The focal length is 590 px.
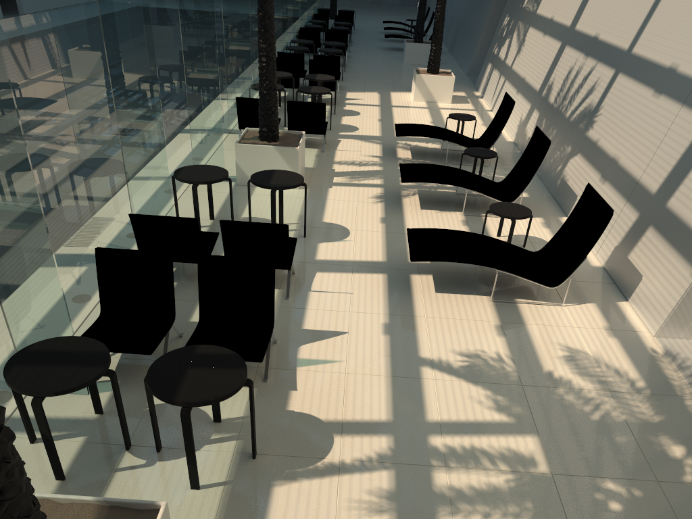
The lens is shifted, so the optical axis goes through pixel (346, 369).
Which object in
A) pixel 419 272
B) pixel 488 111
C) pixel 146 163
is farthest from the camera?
pixel 488 111

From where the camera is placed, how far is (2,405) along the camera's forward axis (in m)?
4.62

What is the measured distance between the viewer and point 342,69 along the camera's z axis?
17.0 meters

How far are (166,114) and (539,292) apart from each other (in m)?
5.49

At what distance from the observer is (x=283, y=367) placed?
5496mm

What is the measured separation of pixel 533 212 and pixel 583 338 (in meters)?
3.67

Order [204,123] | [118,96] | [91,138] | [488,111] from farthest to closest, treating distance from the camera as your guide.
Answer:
[488,111], [204,123], [118,96], [91,138]

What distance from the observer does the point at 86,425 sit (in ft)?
15.4

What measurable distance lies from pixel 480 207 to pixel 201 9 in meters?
4.93

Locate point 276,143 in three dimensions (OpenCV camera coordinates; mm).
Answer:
(-1116, -3598, 9398)

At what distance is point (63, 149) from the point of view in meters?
5.31

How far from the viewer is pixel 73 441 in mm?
4558

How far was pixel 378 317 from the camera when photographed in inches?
249

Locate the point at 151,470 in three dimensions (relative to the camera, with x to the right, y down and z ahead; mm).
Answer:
(-1437, 746, 4357)

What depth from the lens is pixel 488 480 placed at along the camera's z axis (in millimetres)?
4459

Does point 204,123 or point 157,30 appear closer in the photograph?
point 157,30

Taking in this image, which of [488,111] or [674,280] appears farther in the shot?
[488,111]

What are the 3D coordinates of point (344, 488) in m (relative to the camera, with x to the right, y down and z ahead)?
(-0.01, 0.88, 4.31)

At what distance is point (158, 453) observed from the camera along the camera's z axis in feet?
14.7

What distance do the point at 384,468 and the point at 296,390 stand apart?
118 cm

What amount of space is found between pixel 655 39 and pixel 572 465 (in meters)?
6.48

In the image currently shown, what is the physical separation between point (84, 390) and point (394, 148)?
873cm
